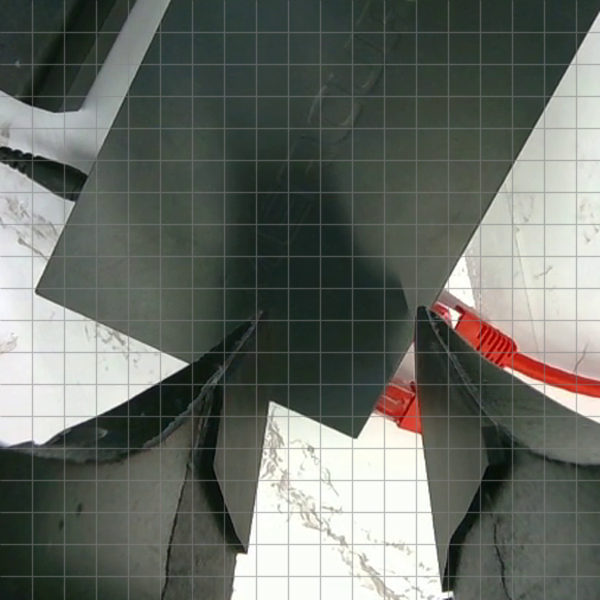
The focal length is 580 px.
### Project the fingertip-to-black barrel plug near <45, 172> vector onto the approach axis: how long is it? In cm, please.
3.5 cm

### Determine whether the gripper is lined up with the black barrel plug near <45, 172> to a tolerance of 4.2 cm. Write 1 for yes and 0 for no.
0

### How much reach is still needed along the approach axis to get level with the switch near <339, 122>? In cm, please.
4.3 cm

